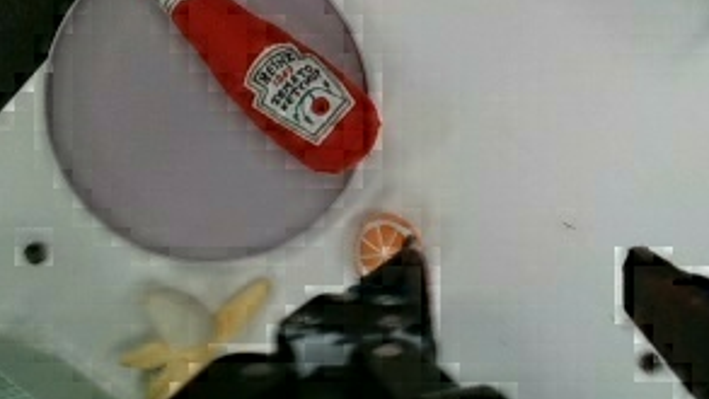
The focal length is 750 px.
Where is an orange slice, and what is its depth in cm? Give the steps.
Location: (383, 238)
Edge pixels: (353, 256), (403, 218)
Size in pixels = sqrt((403 - 353)^2 + (256 - 218)^2) = 63 px
Actual size: about 5.0 cm
Distance from the camera = focal length * actual size / size in pixels = 750 * 5.0 / 63 = 59.5 cm
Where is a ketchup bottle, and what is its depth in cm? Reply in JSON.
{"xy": [264, 78], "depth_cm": 53.9}
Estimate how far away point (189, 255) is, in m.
0.581
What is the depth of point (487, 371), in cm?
59.9
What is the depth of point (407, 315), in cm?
13.7
